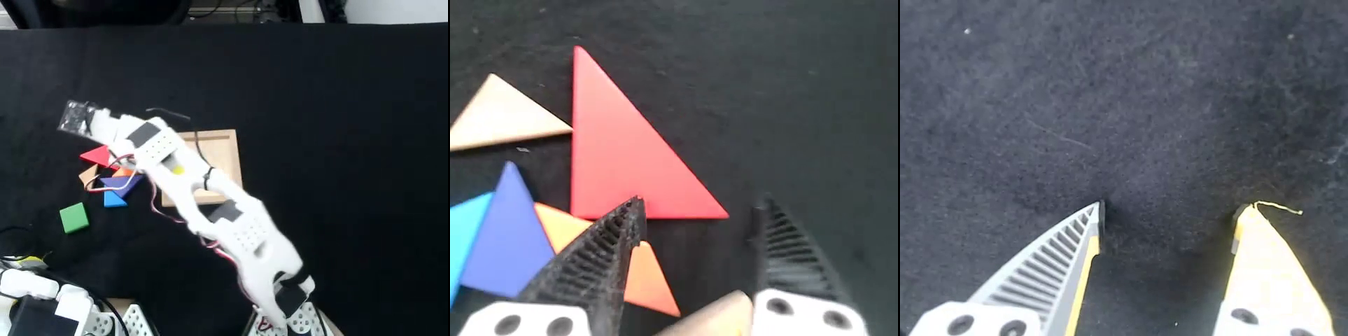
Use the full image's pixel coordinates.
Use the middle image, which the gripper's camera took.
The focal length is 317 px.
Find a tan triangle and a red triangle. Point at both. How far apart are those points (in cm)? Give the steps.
Tan triangle: at (503, 116), depth ≈ 13.0 cm
Red triangle: at (618, 169), depth ≈ 14.3 cm
Difference in the image plane ≈ 5.0 cm
Depth difference = 14.3 - 13.0 = 1.3 cm
Distance = sqrt(difference in the image plane^2 + depth difference^2) = sqrt(5.0^2 + 1.3^2) = 5.2 cm
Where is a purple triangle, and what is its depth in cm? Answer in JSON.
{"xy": [503, 239], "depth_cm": 12.8}
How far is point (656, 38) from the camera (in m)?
0.151
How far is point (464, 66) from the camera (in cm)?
12.7
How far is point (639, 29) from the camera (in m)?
0.148
